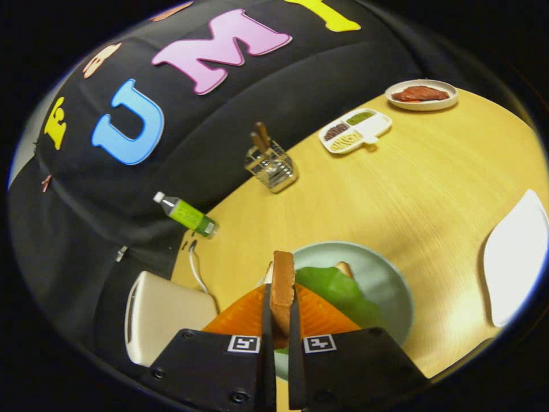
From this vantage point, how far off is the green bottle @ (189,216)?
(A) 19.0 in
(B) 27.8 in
A
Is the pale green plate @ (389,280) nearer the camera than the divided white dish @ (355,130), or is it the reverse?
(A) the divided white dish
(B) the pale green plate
B
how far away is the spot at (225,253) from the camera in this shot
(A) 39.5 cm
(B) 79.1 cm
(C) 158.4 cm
A
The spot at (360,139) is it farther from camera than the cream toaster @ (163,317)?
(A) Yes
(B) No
A
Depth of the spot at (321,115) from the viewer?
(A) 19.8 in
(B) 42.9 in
A
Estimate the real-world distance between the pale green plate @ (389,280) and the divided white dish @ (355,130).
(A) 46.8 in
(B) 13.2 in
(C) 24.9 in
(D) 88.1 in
B
